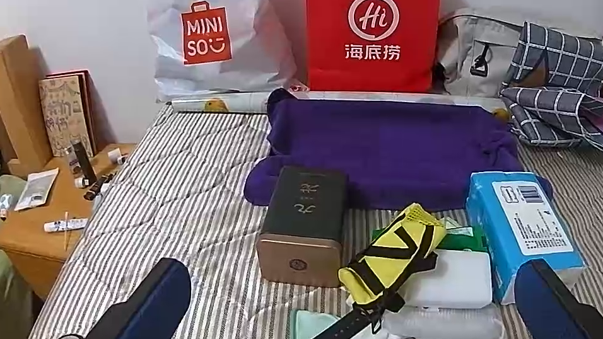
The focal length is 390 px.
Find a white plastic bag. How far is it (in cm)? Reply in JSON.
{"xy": [214, 9], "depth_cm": 56.1}
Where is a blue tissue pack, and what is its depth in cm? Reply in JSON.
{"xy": [525, 234], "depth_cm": 36.5}
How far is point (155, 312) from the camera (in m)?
0.084
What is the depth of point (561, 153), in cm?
60.1
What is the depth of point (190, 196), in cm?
48.3
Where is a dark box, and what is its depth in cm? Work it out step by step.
Position in the image: (303, 223)
Endpoints: (262, 223), (342, 229)
Apparent size = √((342 − 262)² + (229 − 223)²) = 80 px
Physical size ≈ 7.9 cm
Depth = focal length × physical size ÷ apparent size = 390 × 7.9 ÷ 80 = 38.5 cm
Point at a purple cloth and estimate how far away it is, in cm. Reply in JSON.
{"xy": [391, 149], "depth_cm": 57.9}
